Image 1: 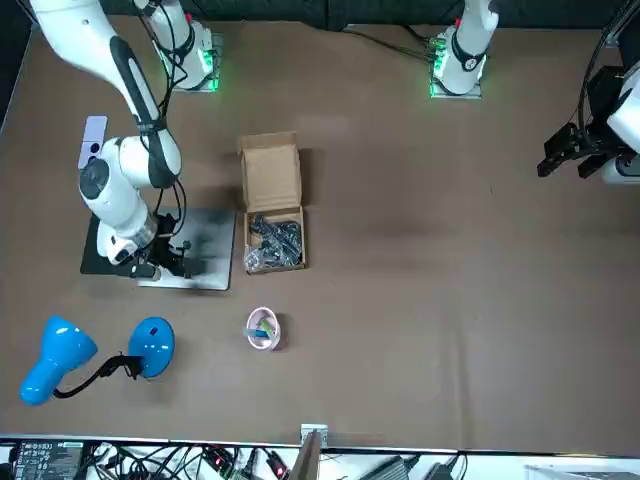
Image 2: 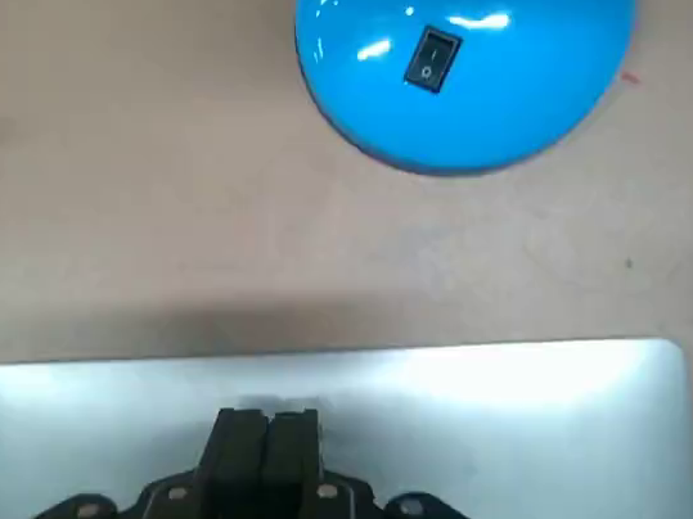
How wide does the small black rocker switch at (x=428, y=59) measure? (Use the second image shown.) 1.4 centimeters
